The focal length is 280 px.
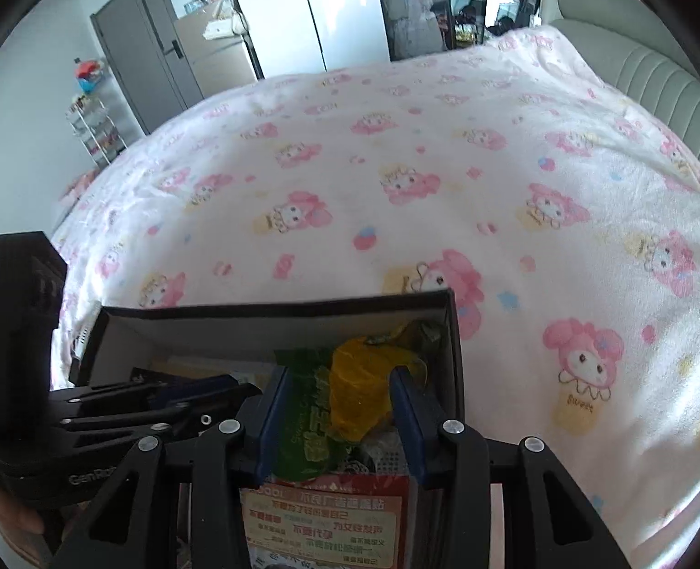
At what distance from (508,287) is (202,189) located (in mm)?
470

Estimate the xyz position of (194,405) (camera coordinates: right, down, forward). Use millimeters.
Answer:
(-73, 56, 110)

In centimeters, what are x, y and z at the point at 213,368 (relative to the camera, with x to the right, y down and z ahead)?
(-12.4, 7.6, 22.9)

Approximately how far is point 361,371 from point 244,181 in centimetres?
37.8

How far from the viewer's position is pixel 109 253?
38.6cm

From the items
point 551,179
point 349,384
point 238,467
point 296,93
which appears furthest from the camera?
point 296,93

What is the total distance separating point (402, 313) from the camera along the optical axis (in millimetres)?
148

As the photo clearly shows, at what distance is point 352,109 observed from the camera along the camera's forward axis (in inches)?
20.79

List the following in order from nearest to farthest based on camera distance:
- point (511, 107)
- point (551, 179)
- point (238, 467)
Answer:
point (238, 467) < point (551, 179) < point (511, 107)

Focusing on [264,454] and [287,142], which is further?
[287,142]

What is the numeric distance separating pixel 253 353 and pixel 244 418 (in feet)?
0.48

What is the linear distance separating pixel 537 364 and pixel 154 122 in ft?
10.13

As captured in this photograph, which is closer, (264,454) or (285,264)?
(264,454)

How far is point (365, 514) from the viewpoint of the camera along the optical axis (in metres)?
0.12

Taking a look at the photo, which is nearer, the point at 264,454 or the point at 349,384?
the point at 264,454

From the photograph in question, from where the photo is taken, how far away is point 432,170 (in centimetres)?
35.4

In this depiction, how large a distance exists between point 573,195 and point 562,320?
184 mm

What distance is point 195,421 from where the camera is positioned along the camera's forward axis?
10.3 centimetres

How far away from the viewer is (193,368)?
23.2cm

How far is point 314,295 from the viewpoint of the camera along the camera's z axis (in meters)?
0.27

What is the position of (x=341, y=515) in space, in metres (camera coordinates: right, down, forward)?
(-0.004, 0.136, 0.126)

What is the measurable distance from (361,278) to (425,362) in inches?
5.09

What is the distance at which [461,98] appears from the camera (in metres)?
0.50
